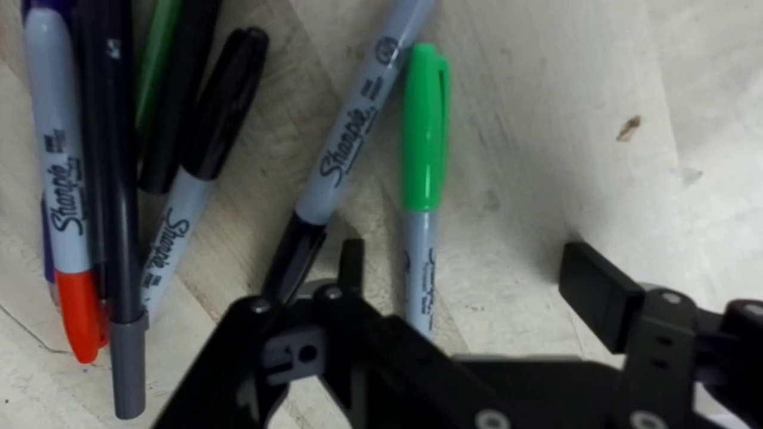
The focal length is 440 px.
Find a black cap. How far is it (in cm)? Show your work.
Pixel: (297, 256)
Edges: (275, 253), (311, 268)
Apparent size = √((311 - 275)² + (268 - 253)²) = 39 px
True size ≈ 1.4 cm
Distance from the camera = focal length × true size / apparent size = 440 × 1.4 / 39 = 15.8 cm
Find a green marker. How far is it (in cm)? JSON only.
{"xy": [424, 130], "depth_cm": 13.0}
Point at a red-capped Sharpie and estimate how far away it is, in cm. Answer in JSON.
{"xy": [59, 179], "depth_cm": 13.7}
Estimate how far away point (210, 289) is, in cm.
17.8
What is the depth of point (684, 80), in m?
0.131
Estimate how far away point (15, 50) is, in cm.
13.9
